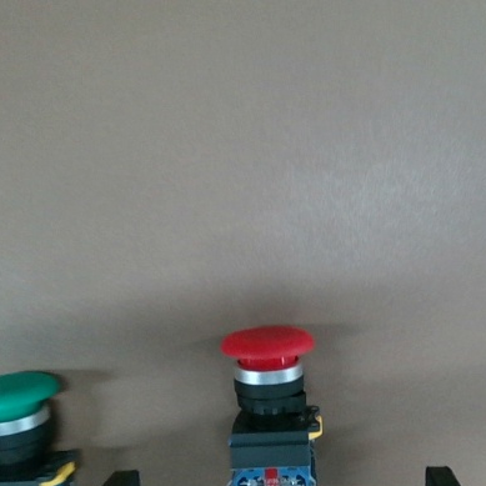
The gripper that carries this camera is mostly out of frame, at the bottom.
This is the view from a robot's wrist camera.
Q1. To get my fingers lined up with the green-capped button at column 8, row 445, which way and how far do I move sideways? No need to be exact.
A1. 0.12 metres to the left or so.

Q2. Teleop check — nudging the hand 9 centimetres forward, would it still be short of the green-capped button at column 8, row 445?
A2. Nope

